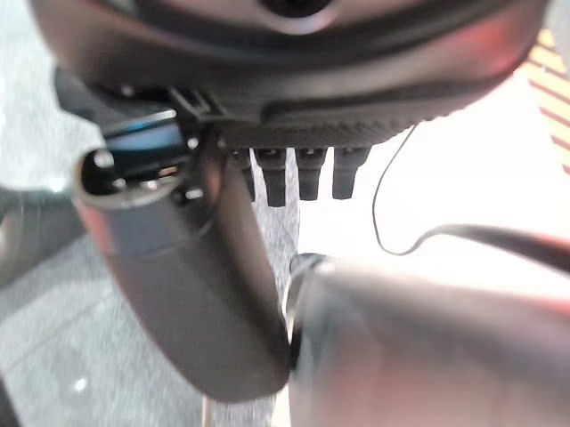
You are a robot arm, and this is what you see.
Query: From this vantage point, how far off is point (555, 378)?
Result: ~70 mm
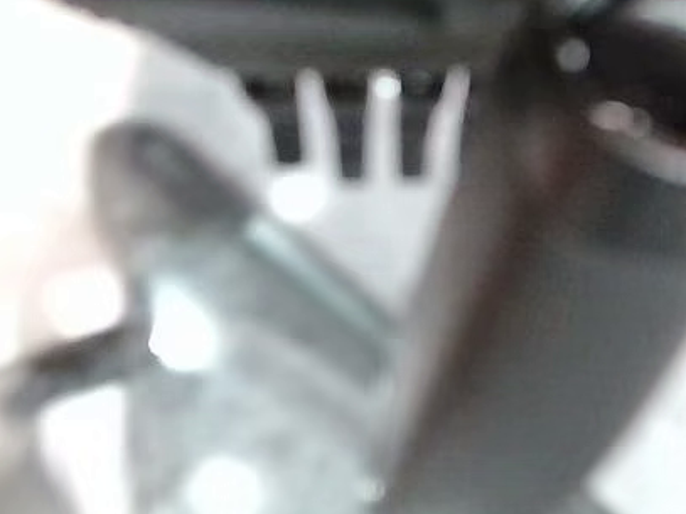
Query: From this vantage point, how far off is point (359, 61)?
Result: ~90 mm
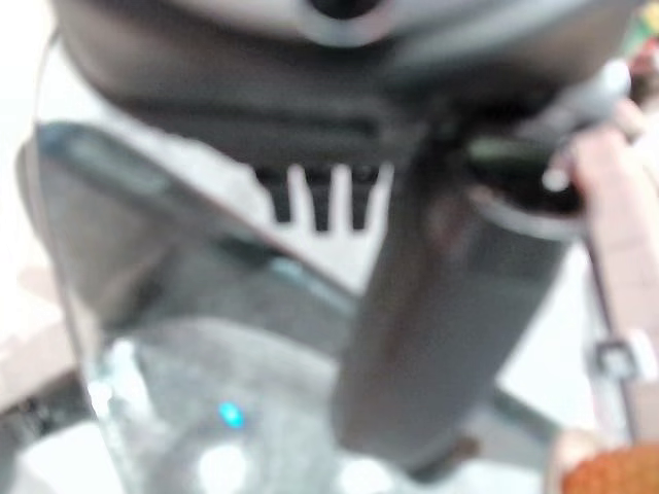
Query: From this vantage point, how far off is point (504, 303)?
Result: ~63 mm
